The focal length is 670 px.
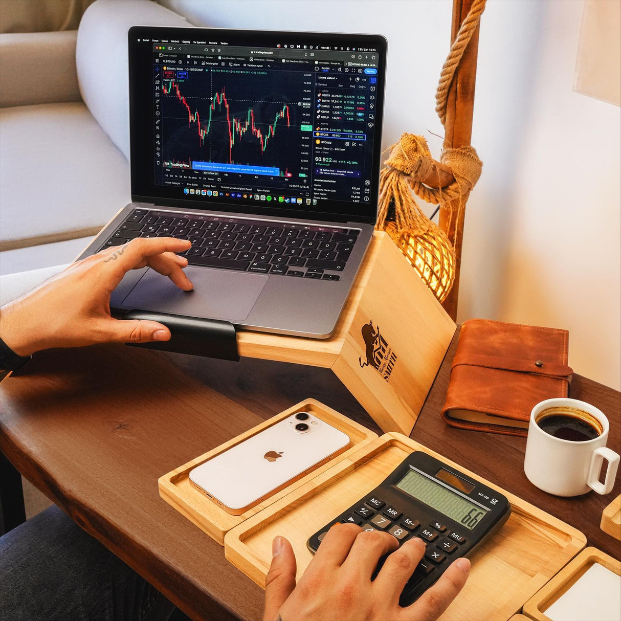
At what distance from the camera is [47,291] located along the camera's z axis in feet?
2.61

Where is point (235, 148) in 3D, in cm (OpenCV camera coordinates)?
(-11, -23, 94)

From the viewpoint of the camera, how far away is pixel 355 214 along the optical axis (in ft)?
3.04

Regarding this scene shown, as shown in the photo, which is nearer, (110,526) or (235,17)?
(110,526)

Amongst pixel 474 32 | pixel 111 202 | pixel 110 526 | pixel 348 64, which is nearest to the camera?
pixel 110 526

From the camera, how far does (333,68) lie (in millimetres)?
884

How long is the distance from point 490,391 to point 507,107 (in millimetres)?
686

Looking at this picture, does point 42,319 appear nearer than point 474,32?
Yes

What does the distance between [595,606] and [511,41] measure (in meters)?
0.99

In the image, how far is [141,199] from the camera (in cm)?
100

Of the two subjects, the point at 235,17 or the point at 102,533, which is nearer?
the point at 102,533

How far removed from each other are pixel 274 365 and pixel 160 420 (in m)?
0.19

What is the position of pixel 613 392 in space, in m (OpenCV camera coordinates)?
(0.39, 0.10, 0.85)

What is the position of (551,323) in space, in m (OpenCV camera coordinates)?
(0.48, 0.03, 1.34)

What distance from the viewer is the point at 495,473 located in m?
0.73

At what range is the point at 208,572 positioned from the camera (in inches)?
24.3

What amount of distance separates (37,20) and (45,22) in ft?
0.10

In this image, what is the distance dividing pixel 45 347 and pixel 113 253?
14cm

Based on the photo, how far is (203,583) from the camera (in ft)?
1.99

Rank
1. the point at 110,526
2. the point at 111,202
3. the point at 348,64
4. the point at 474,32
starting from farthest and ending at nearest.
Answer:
the point at 111,202 → the point at 474,32 → the point at 348,64 → the point at 110,526

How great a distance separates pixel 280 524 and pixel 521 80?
3.07 feet

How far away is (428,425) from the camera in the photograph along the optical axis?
803mm

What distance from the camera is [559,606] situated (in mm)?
565
